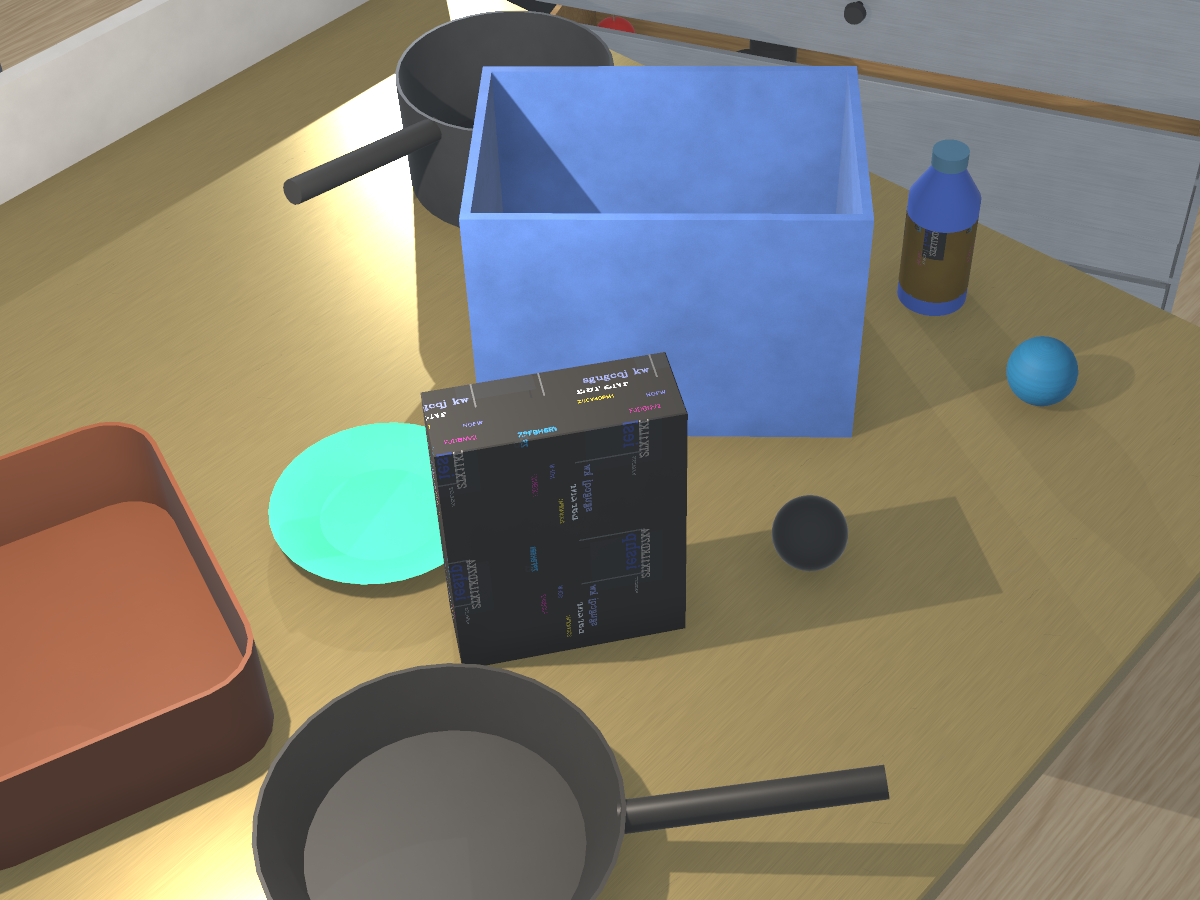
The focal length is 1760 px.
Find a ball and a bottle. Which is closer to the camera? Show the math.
Ball: pixel (810, 533), depth ≈ 128.3 cm
Bottle: pixel (939, 233), depth ≈ 145.9 cm
Comparison: 128.3 < 145.9
Closer to the camera: ball
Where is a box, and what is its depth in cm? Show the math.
Pixel: (561, 507)
Edges: (440, 531), (686, 490)
Size in pixels = √((686 − 440)² + (531 − 490)²) = 249 px
True size ≈ 16.6 cm
Depth = focal length × true size ÷ size in pixels = 1760 × 16.6 ÷ 249 = 117.3 cm
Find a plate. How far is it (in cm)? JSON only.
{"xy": [360, 506], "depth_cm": 137.7}
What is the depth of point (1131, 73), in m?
2.10
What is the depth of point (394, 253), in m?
1.60
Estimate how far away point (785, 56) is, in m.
2.39
